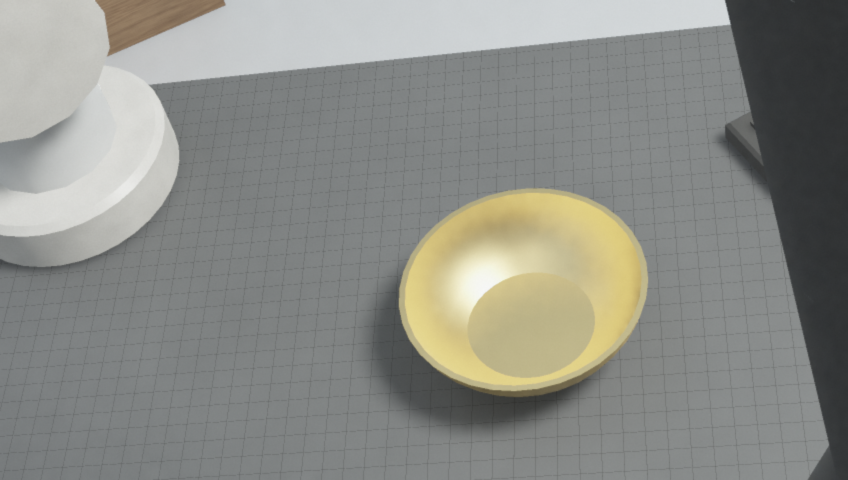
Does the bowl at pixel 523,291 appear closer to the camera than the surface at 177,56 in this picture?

yes

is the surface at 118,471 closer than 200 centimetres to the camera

yes

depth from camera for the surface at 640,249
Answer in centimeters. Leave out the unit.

76

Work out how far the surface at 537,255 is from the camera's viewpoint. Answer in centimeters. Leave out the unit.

81

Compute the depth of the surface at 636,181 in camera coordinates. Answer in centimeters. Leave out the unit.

84

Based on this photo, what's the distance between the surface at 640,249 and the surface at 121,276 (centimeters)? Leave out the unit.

29

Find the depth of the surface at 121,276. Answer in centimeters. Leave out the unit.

86

